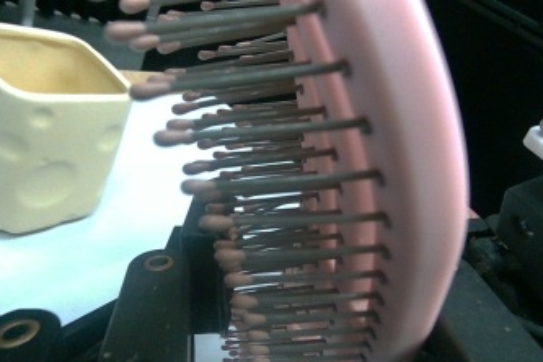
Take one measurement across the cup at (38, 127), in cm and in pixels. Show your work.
Physical span ≈ 13.2 cm
Opposite edges: (38, 30), (38, 229)
Span in the image = 229 − 30 = 199 px
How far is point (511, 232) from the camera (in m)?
0.14
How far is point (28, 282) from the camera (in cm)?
22.1
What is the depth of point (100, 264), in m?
0.25
